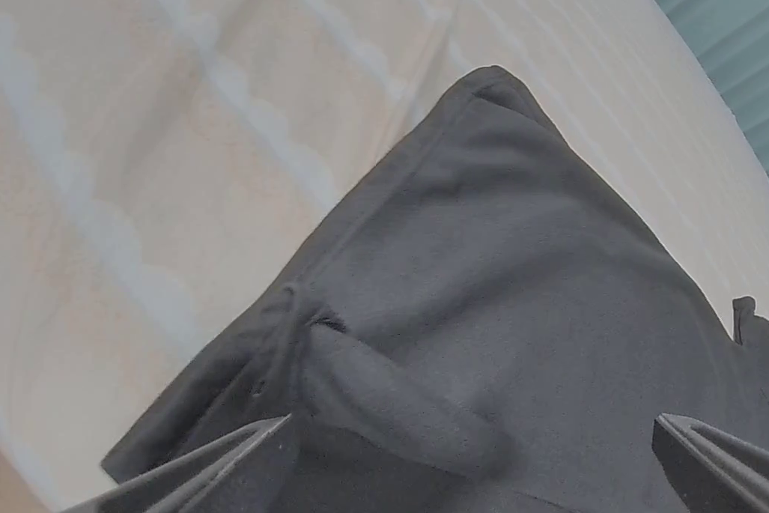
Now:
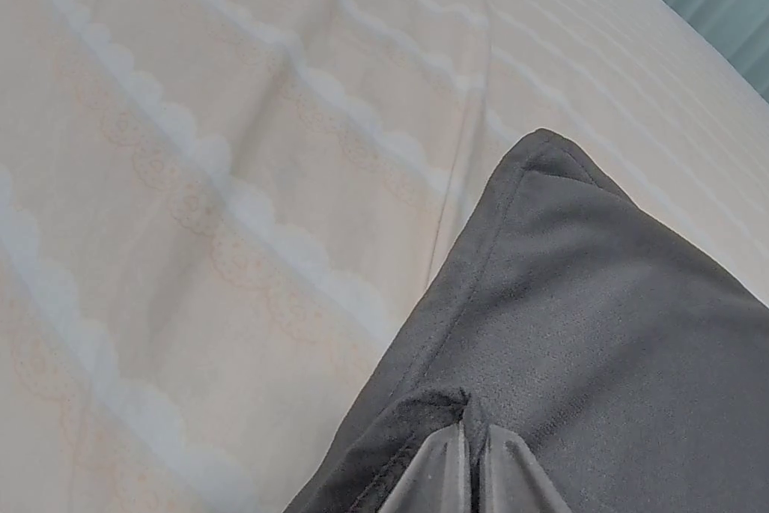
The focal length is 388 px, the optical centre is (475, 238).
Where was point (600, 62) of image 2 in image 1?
[566, 25]
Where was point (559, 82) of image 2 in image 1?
[523, 32]
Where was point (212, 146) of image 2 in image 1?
[201, 23]
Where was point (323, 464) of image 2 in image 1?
[260, 295]
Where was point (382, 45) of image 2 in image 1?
out of view
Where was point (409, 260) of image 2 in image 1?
[360, 146]
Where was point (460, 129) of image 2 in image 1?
[423, 51]
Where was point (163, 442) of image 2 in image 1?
[122, 258]
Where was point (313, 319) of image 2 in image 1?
[269, 176]
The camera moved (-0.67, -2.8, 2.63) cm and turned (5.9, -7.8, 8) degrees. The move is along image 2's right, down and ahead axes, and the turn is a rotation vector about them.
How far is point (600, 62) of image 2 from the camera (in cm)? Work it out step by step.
Same point in image 1: (566, 25)
Lens distortion: too large to triangulate
Estimated depth ≈ 39.0 cm
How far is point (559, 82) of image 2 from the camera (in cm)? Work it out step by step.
Same point in image 1: (523, 32)
Lens distortion: too large to triangulate
Estimated depth ≈ 31.4 cm
